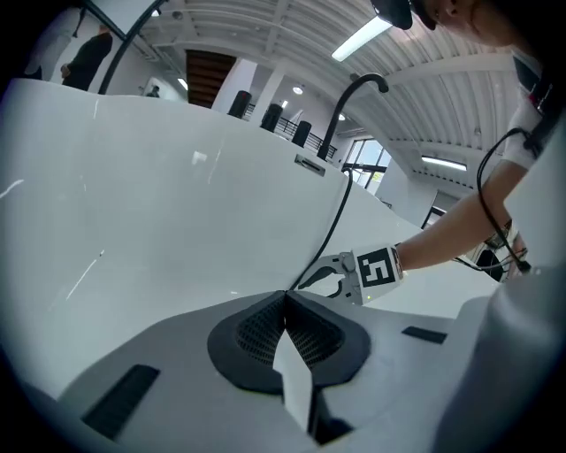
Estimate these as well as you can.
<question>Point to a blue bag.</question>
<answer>This image doesn't seem to have a blue bag in it.</answer>
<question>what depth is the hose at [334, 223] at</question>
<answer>It's roughly 46.9 cm from the lens.</answer>
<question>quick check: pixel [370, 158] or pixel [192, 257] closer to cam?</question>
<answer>That's pixel [192, 257].</answer>
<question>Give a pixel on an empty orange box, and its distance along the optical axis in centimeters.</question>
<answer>I don't see an empty orange box.</answer>
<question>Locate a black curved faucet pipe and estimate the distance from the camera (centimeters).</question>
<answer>[339, 108], 34.2 cm</answer>
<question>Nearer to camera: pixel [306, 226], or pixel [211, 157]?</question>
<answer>Pixel [211, 157] sits closer.</answer>
